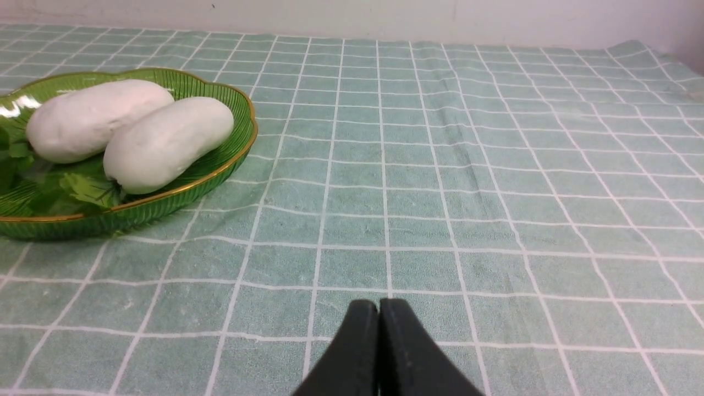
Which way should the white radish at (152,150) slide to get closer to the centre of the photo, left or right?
Right.
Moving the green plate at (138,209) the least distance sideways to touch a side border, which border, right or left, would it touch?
Left.
